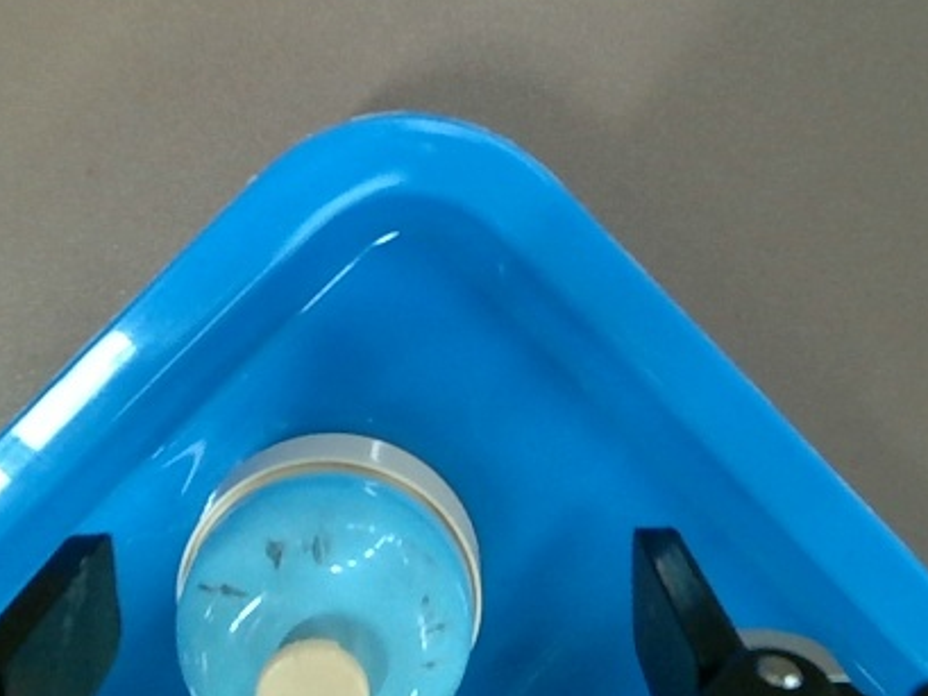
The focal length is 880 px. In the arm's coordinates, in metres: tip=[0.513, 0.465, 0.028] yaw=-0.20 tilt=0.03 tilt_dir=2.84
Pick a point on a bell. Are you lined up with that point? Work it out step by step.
Bell: at (327, 597)
Going straight down, the gripper lands at: (373, 547)
Gap right in the image: about -0.008 m
Gap up in the image: about -0.006 m
Image right, in the arm's axes = (cos(yaw), sin(yaw)) = (cos(-0.20), sin(-0.20)) = (0.980, -0.199)
Image up, in the arm's axes = (-sin(yaw), cos(yaw)) = (0.199, 0.980)
Move = gap right * image right + gap up * image up = -0.008 * (0.980, -0.199) + (-0.006) * (0.199, 0.980) = (-0.009, -0.004) m
New position = tip + move = (0.513, 0.465) + (-0.009, -0.004) = (0.504, 0.461) m
Distance to move = sqrt((-0.009)^2 + (-0.004)^2) = 0.010 m
Lined up (within 0.02 m)? 0.010 < 0.02, so yes
